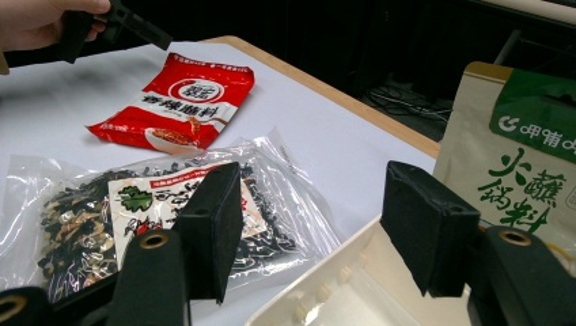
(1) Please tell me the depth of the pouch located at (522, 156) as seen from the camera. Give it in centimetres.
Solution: The pouch located at (522, 156) sits about 20.8 centimetres away.
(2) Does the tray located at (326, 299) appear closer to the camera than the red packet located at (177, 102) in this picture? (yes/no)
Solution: Yes.
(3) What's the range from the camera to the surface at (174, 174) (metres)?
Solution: 0.298 metres.
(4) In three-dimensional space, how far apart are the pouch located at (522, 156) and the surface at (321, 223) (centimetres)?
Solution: Roughly 16.9 centimetres in a straight line.
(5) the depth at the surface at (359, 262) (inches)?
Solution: It's about 10.1 inches away.
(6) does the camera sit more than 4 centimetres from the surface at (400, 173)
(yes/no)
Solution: Yes.
